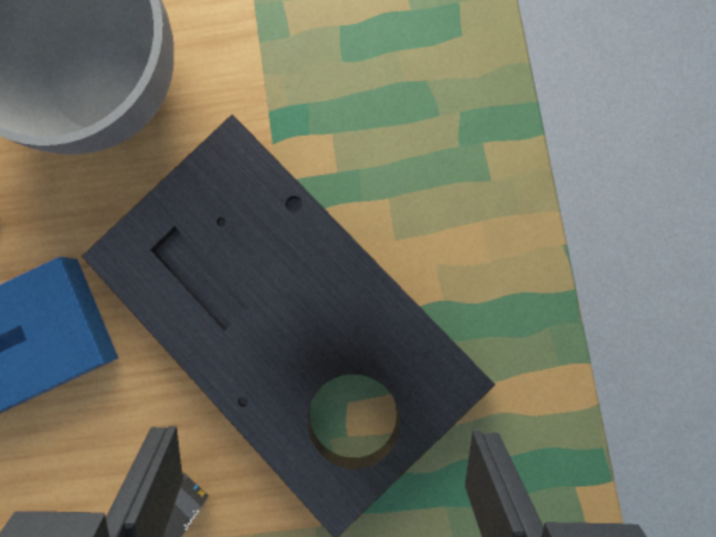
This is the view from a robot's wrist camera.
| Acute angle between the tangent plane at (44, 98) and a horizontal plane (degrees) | 44° |
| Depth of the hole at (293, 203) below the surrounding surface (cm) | 0.7cm |
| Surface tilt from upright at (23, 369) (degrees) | 90° |
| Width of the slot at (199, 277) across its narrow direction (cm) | 1.7cm |
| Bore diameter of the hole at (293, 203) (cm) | 0.8cm |
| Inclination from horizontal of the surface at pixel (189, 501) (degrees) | 90° |
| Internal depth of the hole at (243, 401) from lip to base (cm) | 0.4cm |
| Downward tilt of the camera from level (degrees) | 86° |
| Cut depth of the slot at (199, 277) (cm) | 0.7cm |
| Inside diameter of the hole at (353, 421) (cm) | 4.4cm |
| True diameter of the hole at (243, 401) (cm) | 0.5cm |
